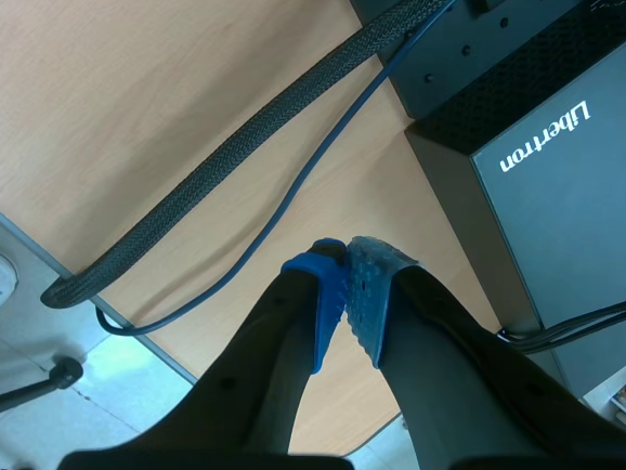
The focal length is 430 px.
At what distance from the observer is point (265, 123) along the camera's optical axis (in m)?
0.24

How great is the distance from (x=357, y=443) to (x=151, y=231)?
0.29 m

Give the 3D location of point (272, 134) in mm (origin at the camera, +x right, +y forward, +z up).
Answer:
(-24, 248, 58)

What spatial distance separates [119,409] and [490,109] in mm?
1196

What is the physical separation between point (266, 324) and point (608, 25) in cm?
27.4

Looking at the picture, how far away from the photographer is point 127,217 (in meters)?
0.26

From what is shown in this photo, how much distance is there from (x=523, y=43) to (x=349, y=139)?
130mm

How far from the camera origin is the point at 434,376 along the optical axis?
0.276 feet

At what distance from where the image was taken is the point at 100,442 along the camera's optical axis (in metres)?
1.14

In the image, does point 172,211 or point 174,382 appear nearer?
point 172,211

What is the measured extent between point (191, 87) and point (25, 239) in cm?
13.4

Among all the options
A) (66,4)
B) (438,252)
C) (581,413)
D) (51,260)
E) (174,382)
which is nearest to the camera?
(581,413)

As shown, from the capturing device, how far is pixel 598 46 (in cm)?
23.4

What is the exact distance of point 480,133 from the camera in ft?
0.77

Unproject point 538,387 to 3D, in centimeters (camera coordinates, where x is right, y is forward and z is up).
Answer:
(3.6, 6.7, -2.4)

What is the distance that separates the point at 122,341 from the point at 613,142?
3.509 ft

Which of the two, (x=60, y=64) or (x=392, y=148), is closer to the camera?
(x=60, y=64)

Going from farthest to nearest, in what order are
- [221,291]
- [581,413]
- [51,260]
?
[221,291] → [51,260] → [581,413]

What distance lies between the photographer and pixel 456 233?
0.33 meters

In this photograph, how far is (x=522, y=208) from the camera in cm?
24.6

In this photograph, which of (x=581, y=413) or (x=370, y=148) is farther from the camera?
(x=370, y=148)

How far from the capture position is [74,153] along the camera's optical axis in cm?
24.0

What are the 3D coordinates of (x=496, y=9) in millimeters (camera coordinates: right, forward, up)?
(115, 266, 141)
